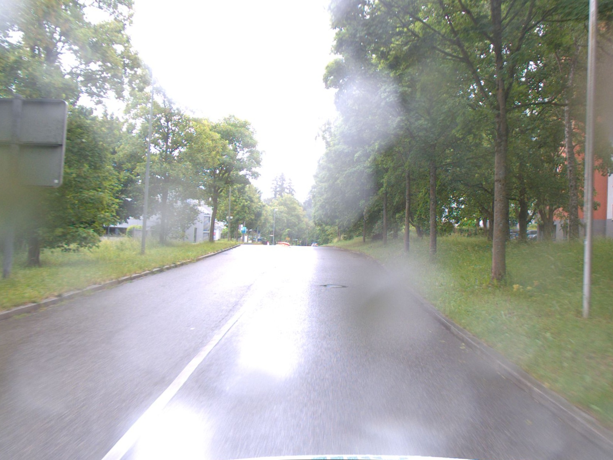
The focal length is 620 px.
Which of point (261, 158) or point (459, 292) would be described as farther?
point (261, 158)

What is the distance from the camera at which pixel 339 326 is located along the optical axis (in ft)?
31.3

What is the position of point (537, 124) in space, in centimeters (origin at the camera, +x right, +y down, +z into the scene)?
(1081, -471, 2854)

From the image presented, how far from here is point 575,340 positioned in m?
7.40

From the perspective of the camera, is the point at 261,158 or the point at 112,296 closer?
the point at 112,296

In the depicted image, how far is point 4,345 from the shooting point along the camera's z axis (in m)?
7.70

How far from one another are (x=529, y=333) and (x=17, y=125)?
12512mm

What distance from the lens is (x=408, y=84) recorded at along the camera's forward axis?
857 inches

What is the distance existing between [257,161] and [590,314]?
145 ft

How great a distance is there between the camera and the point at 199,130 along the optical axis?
136 feet

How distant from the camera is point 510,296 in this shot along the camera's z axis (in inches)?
481

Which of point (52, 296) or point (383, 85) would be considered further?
point (383, 85)

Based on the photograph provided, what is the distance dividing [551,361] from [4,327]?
740 centimetres

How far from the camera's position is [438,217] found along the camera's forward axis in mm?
28123

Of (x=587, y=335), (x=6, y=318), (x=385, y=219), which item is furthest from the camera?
(x=385, y=219)

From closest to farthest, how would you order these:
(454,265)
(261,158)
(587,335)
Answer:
(587,335), (454,265), (261,158)

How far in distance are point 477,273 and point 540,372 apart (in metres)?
9.38

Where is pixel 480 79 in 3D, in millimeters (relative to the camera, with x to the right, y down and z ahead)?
(4575, -3757, 16089)

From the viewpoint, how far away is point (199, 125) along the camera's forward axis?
1571 inches

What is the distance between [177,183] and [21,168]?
2383 cm

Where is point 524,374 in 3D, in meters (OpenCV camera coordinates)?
(2.26, 1.43, 6.37)

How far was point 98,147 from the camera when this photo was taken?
2114cm

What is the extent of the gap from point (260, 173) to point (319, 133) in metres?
15.8
